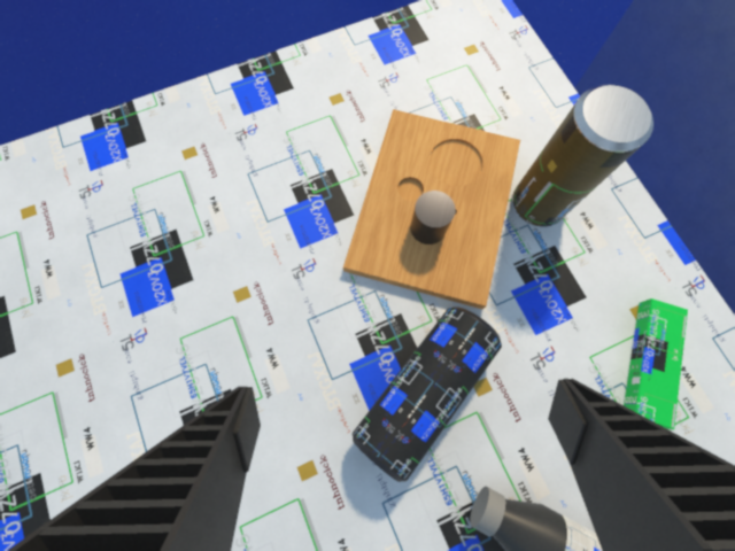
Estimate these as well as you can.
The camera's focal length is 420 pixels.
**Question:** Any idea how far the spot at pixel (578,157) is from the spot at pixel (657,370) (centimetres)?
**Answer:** Roughly 19.1 cm.

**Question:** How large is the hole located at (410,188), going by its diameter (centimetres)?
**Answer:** Roughly 2.5 cm.

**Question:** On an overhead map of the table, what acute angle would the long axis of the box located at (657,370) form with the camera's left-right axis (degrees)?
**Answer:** Roughly 72 deg.

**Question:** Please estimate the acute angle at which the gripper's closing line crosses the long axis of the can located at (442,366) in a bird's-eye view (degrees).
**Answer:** Roughly 50 deg.

